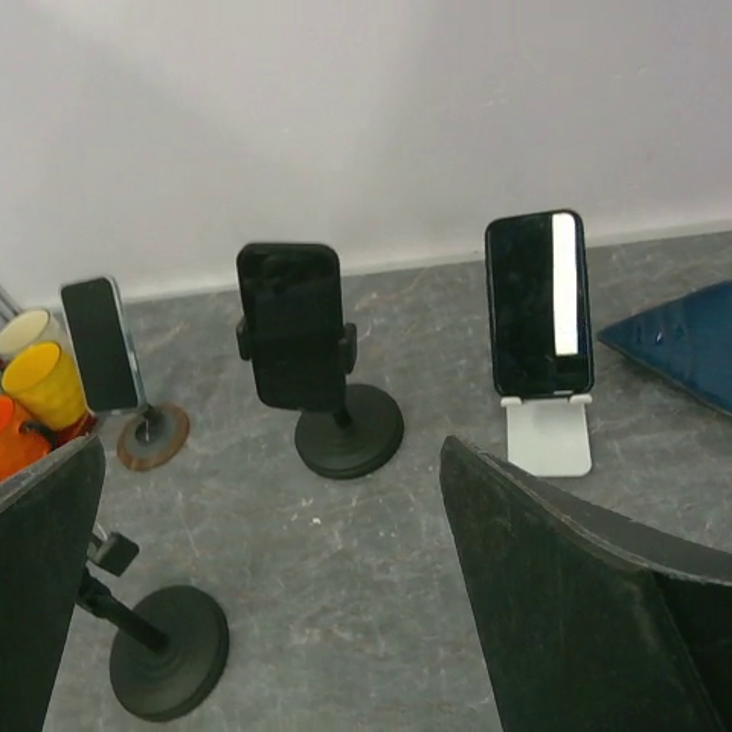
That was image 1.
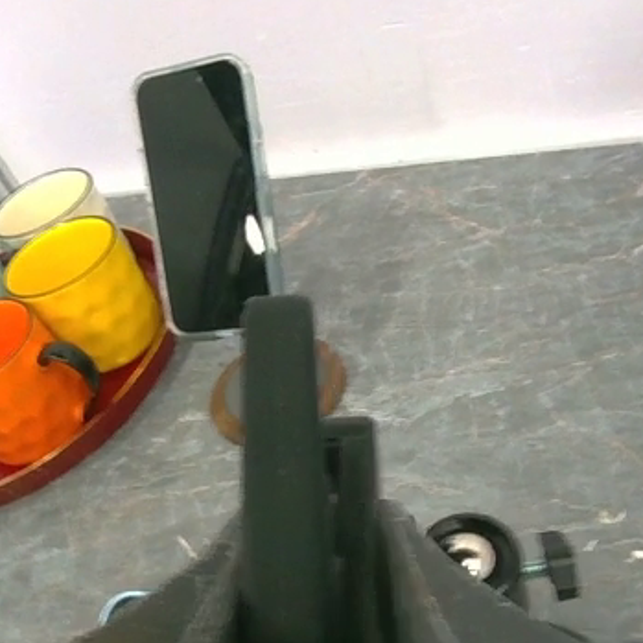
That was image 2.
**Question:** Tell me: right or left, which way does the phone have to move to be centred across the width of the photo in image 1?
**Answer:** left

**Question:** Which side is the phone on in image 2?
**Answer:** left

